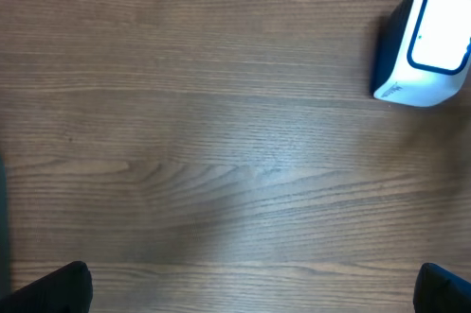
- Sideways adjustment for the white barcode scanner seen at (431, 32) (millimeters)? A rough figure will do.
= right by 203
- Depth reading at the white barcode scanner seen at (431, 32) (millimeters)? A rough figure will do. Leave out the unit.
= 339
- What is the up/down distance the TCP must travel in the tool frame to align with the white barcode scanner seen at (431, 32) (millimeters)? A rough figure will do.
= up by 62
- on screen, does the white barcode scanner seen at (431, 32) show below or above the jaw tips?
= above
